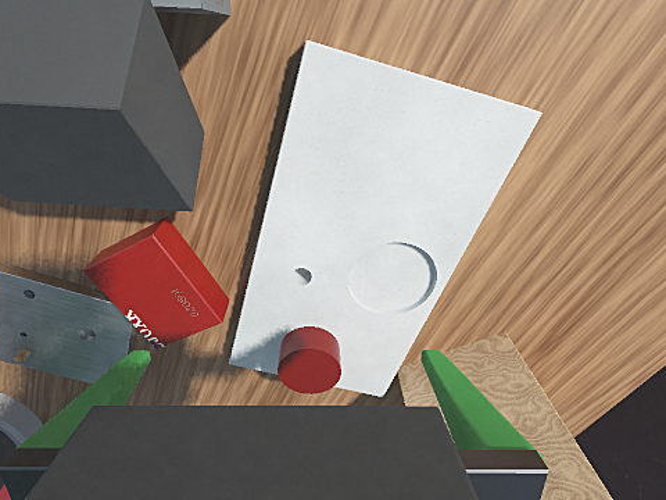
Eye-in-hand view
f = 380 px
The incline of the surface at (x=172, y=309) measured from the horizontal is 0°.
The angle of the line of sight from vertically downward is 30°.
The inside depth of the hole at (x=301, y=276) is 1.1 cm.
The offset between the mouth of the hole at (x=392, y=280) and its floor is 0.4 cm.
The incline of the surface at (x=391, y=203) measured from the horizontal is 0°.
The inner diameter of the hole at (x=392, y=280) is 5.0 cm.
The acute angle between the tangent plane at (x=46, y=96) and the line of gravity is 46°.
